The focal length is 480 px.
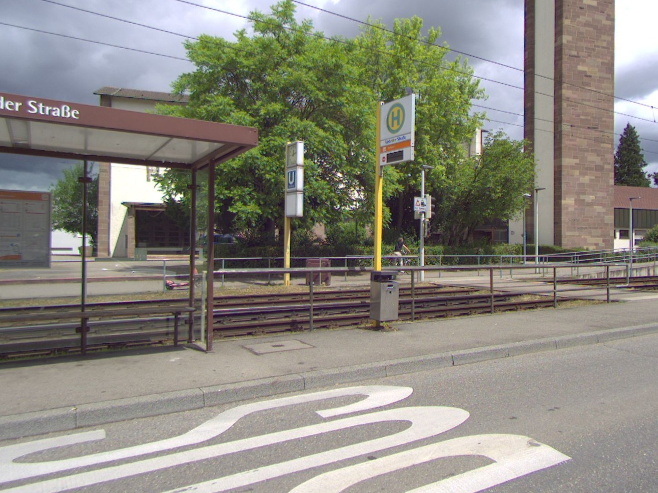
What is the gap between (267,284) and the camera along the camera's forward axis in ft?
49.8

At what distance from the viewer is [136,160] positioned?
5945 millimetres

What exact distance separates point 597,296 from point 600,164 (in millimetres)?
30419

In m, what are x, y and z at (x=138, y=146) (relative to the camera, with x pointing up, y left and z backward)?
(1.08, 2.14, -5.36)

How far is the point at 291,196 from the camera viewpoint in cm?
1536

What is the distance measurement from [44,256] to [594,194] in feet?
133

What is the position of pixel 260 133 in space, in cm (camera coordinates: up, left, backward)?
(400, 253, -1766)

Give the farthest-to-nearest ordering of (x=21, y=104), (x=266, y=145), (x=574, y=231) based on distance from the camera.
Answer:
(x=574, y=231) > (x=266, y=145) > (x=21, y=104)

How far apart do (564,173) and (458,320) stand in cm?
3373

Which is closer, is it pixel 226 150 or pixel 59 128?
pixel 59 128

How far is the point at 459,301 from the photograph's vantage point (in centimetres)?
1101

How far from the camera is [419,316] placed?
915 cm

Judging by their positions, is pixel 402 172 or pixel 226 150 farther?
pixel 402 172

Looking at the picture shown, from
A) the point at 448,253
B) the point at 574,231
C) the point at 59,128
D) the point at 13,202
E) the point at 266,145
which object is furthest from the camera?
the point at 574,231

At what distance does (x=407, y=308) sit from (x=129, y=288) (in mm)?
7702

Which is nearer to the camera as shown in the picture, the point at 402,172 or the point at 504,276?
the point at 504,276

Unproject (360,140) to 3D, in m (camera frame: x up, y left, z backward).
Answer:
(4.06, -1.25, -19.25)

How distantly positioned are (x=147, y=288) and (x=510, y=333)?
394 inches

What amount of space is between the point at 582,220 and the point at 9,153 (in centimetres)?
3959

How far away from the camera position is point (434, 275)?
18849 mm

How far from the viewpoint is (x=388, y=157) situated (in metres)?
7.15

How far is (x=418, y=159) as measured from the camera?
23539 millimetres

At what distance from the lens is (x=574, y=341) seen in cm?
704
